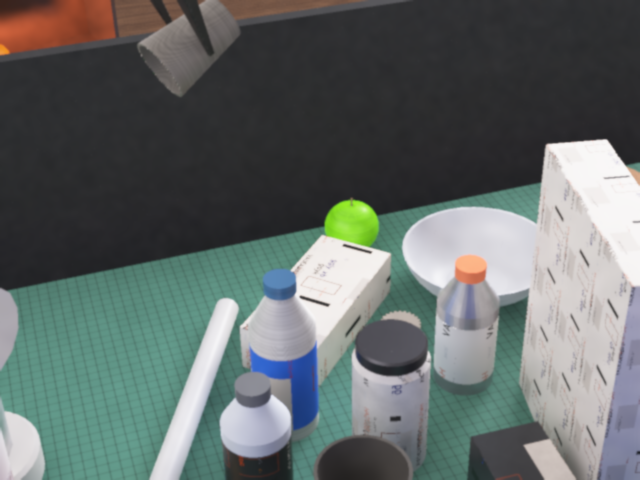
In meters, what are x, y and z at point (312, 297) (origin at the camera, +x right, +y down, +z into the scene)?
(-0.008, 0.060, 1.119)

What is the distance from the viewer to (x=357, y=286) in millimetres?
1133

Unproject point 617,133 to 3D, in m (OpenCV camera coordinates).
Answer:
(0.431, -0.154, 1.550)

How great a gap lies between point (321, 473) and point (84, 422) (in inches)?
11.56

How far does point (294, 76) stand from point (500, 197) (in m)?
0.305

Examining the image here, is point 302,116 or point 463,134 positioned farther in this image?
point 463,134

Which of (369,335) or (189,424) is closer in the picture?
(369,335)

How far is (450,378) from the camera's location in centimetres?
106.2

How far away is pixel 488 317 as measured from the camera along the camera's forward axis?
1018 millimetres

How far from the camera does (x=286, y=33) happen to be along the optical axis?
1.295 meters

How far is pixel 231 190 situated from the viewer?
1391 mm

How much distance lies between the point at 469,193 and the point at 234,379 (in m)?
0.562

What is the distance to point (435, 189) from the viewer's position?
1498 mm

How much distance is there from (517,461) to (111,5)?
5.220ft

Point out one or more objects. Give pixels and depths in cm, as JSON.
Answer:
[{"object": "cup", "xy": [188, 47], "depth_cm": 110.6}, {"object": "bowl", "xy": [473, 237], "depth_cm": 126.3}]

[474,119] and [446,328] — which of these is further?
[474,119]

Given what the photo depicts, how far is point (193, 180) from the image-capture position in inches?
53.73

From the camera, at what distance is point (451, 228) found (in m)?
1.262
